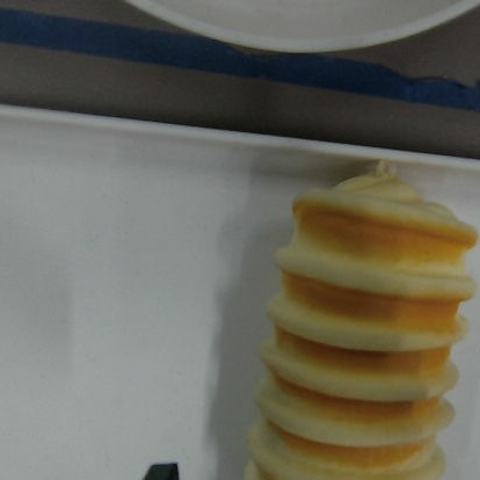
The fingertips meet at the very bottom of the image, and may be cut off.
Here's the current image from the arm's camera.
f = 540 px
In the gripper frame, the vertical correction needed to align with the plate seen at (x=283, y=26) is 13 cm up.
The lateral correction needed for the plate seen at (x=283, y=26) is to the left.
